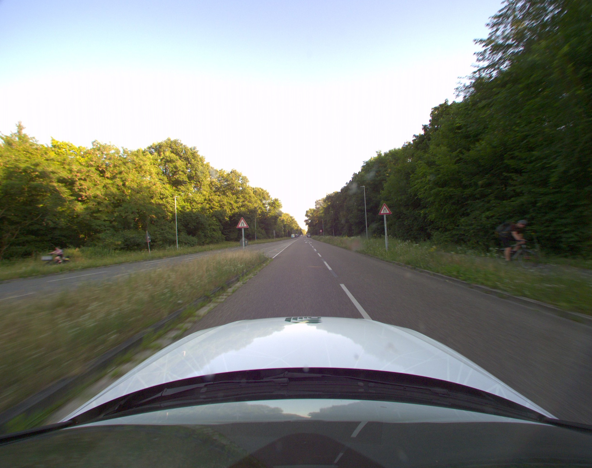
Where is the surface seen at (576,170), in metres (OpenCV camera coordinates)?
(10.95, -2.44, 8.77)

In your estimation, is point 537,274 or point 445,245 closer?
point 537,274

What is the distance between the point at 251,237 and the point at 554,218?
65.8m

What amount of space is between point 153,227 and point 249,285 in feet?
100

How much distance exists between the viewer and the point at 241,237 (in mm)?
62124

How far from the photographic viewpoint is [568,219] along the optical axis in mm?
8120

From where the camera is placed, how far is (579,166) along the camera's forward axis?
8.92m

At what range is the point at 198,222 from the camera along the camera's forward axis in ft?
132

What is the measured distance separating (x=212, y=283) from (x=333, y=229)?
64098 millimetres

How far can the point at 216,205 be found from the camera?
49387 millimetres

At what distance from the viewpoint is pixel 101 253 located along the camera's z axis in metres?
23.2

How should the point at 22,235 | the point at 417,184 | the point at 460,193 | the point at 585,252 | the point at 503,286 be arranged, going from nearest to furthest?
1. the point at 503,286
2. the point at 585,252
3. the point at 460,193
4. the point at 417,184
5. the point at 22,235

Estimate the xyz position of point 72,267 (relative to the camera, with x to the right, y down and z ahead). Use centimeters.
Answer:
(-1601, 240, 1555)

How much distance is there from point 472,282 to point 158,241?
3687 centimetres

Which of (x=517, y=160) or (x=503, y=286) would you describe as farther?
(x=517, y=160)

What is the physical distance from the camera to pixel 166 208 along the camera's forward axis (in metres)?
36.7

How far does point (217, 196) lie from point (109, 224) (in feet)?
73.6

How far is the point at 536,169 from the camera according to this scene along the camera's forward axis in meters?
9.83

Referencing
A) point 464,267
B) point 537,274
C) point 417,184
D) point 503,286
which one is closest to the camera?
point 503,286

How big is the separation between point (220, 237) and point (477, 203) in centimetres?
4829

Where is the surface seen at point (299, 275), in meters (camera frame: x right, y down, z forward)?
(-0.01, 1.61, 8.38)

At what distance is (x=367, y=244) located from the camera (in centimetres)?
1951

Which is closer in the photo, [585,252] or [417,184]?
[585,252]
